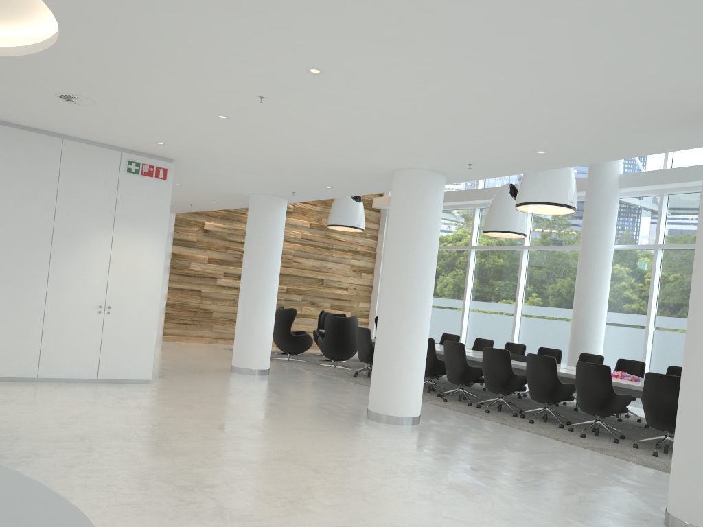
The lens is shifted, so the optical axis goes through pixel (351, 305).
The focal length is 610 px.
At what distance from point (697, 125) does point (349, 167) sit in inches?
157

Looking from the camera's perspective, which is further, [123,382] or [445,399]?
[445,399]

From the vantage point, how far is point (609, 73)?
13.3 feet

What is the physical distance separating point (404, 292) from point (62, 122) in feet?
14.4

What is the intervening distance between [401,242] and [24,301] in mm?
4662

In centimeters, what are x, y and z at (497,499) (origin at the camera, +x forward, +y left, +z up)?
(473, -113, -151)

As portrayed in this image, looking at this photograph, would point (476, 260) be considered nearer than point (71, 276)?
No

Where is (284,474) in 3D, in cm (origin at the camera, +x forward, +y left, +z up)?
(479, 53, -133)

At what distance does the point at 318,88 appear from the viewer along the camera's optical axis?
16.2 ft

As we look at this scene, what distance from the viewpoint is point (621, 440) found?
25.7 ft

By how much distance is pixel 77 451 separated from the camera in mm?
4800

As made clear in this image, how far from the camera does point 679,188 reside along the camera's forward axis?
11.7 m

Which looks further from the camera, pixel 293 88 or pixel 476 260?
pixel 476 260

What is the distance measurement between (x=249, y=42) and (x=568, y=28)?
2.07m

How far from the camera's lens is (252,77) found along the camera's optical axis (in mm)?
4857

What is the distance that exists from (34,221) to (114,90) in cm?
271

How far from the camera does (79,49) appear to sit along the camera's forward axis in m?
4.65

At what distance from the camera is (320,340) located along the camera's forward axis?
42.1ft

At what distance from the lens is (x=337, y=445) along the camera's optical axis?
595cm

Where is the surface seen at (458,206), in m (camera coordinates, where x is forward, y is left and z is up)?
(16.12, -2.83, 2.63)

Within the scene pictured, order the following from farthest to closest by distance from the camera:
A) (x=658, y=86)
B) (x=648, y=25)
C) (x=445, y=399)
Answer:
(x=445, y=399) > (x=658, y=86) > (x=648, y=25)

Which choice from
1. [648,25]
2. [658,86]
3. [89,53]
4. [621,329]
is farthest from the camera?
[621,329]

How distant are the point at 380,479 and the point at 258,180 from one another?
222 inches
